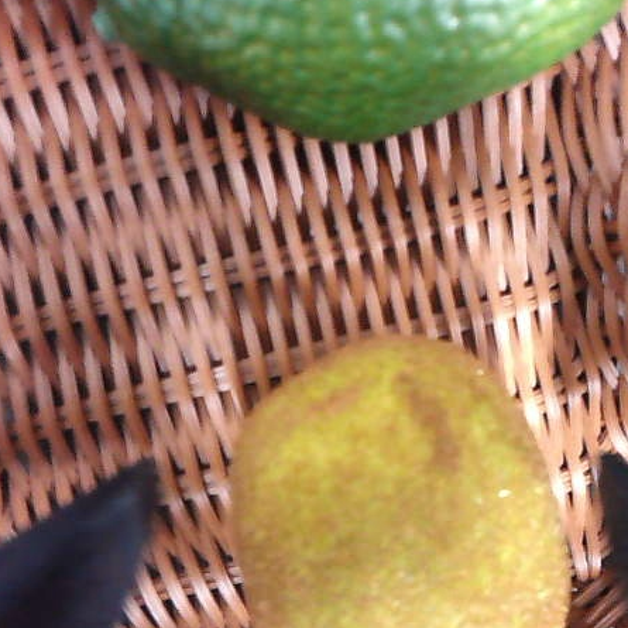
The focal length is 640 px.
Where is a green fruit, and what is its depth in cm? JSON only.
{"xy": [361, 43], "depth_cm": 8.5}
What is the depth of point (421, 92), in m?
0.093
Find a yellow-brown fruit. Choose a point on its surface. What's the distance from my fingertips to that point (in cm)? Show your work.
Where the fingertips would meet: at (384, 472), depth ≈ 12.3 cm
Yellow-brown fruit: at (397, 504), depth ≈ 9.4 cm
Forward = object depth − fingertip depth = 9.4 − 12.3 = -2.9 cm
Right of the fingertips ≈ 0.2 cm
Down from the fingertips ≈ -0.2 cm
Straight-line distance = √(forward² + right² + down²) = √((-2.9)² + 0.2² + (-0.2)²) = 2.9 cm
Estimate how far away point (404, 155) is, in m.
0.132
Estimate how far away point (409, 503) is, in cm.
9.4
